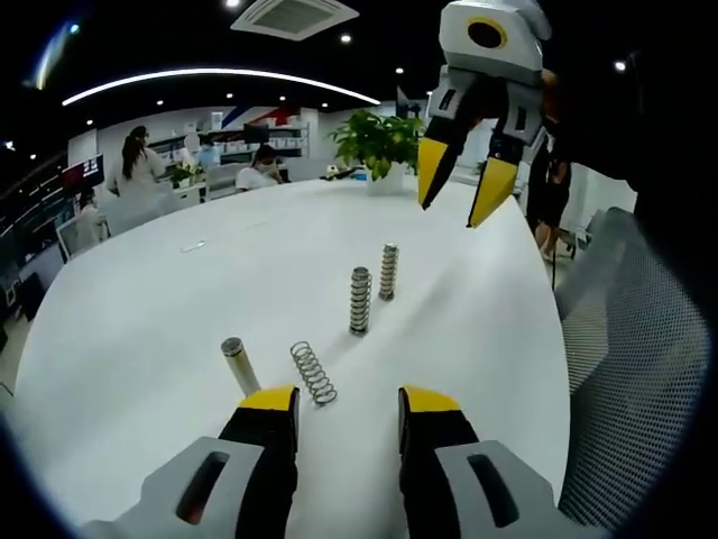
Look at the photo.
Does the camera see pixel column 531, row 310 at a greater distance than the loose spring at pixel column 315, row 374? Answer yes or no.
Yes.
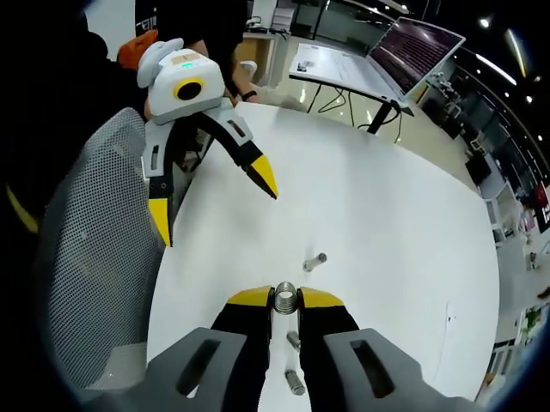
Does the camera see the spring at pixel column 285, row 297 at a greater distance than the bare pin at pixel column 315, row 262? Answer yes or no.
No.
